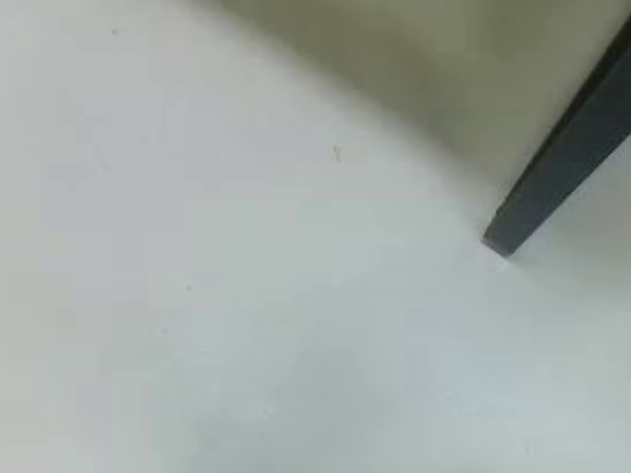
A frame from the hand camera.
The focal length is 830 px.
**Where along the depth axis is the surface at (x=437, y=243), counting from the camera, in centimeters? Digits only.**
25.9

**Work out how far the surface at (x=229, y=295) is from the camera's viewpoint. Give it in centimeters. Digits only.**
25.5

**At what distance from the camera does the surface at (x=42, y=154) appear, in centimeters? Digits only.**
26.8

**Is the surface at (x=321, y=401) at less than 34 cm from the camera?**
yes

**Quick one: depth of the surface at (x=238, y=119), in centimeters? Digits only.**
27.1

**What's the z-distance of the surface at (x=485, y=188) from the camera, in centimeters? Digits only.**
26.4

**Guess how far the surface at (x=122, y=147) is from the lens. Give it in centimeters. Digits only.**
26.8

